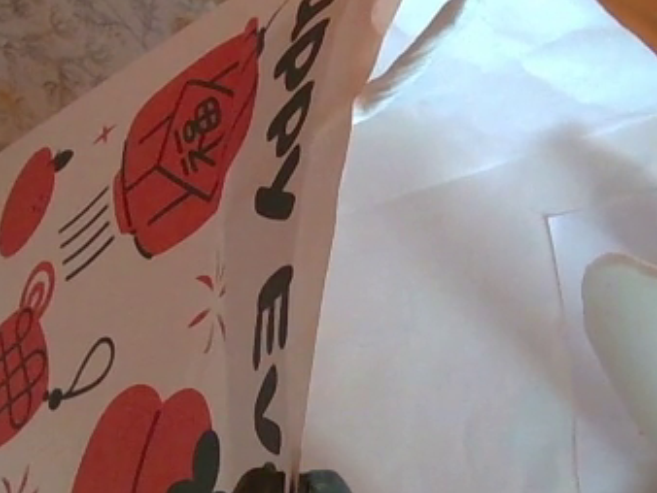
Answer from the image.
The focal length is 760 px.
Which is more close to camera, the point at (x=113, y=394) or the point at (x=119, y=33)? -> the point at (x=113, y=394)
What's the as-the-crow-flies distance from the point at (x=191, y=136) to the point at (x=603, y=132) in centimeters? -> 11.8 centimetres
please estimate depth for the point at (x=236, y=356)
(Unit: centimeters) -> 12.9 centimetres
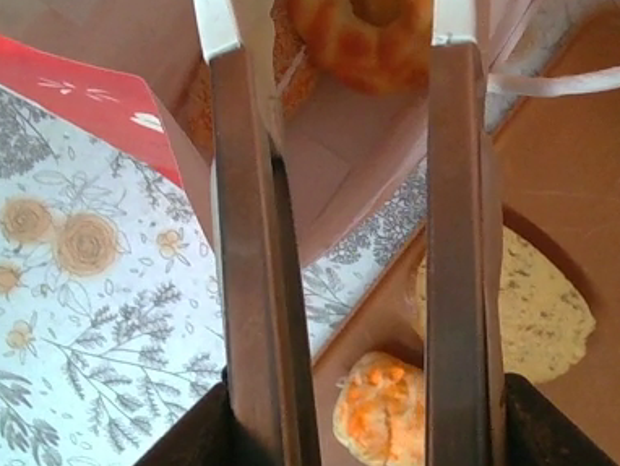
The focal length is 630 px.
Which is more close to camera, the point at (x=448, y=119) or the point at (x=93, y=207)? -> the point at (x=448, y=119)
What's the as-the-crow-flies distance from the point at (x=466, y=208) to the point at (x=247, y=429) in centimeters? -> 3.9 centimetres
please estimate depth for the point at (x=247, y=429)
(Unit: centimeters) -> 8.0 centimetres
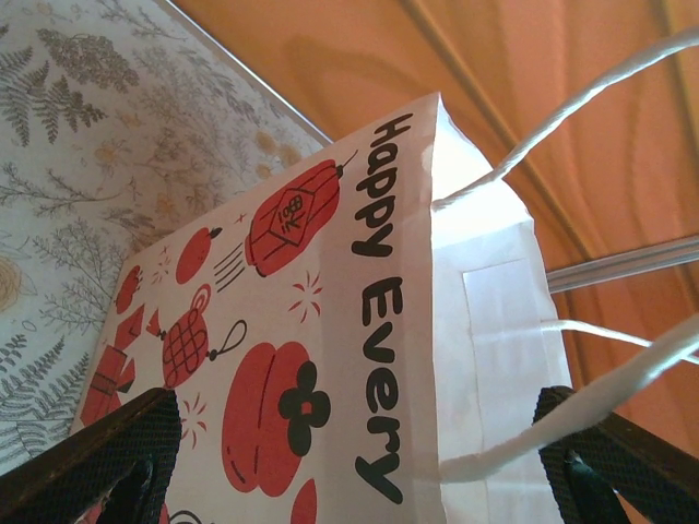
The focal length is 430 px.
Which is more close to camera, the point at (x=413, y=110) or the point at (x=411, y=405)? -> the point at (x=411, y=405)
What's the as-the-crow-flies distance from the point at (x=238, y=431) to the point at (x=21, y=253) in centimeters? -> 21.5 centimetres
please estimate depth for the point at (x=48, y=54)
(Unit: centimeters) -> 32.1 centimetres
